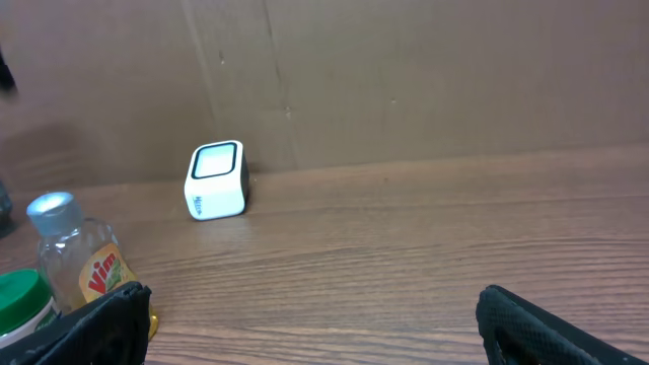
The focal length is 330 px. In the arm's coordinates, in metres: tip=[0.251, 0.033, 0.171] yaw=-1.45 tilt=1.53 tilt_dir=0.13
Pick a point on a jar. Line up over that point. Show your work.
Jar: at (20, 298)
Spot straight below the gripper: below the image
Error right in the image ≈ -0.281 m
Error up in the image ≈ 0.136 m
Image right, in the arm's axes = (cos(yaw), sin(yaw)) = (cos(-1.45), sin(-1.45)) = (0.121, -0.993)
Image up, in the arm's axes = (-sin(yaw), cos(yaw)) = (0.993, 0.121)
Move = error right × image right + error up × image up = -0.281 × (0.121, -0.993) + 0.136 × (0.993, 0.121) = (0.101, 0.295) m
New position = tip + move = (0.251, 0.033) + (0.101, 0.295) = (0.352, 0.328) m
Length of the move = √(0.101² + 0.295²) = 0.312 m
Lined up before the move (within 0.02 m)? 0.312 ≥ 0.02, so no
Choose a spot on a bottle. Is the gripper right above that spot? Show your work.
Bottle: at (82, 266)
Spot straight below the gripper: below the image
Error right in the image ≈ -0.211 m
Error up in the image ≈ 0.136 m
Image right, in the arm's axes = (cos(yaw), sin(yaw)) = (cos(-1.45), sin(-1.45)) = (0.121, -0.993)
Image up, in the arm's axes = (-sin(yaw), cos(yaw)) = (0.993, 0.121)
Move = error right × image right + error up × image up = -0.211 × (0.121, -0.993) + 0.136 × (0.993, 0.121) = (0.110, 0.226) m
New position = tip + move = (0.251, 0.033) + (0.110, 0.226) = (0.361, 0.259) m
Length of the move = √(0.110² + 0.226²) = 0.251 m
Lined up (within 0.02 m)? 0.251 ≥ 0.02, so no
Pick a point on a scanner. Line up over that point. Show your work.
Scanner: at (216, 179)
Spot straight below the gripper: below the image
Error right in the image ≈ -0.187 m
Error up in the image ≈ 0.385 m
Image right, in the arm's axes = (cos(yaw), sin(yaw)) = (cos(-1.45), sin(-1.45)) = (0.121, -0.993)
Image up, in the arm's axes = (-sin(yaw), cos(yaw)) = (0.993, 0.121)
Move = error right × image right + error up × image up = -0.187 × (0.121, -0.993) + 0.385 × (0.993, 0.121) = (0.360, 0.232) m
New position = tip + move = (0.251, 0.033) + (0.360, 0.232) = (0.611, 0.265) m
Length of the move = √(0.360² + 0.232²) = 0.428 m
Lined up before the move (within 0.02 m)? 0.428 ≥ 0.02, so no
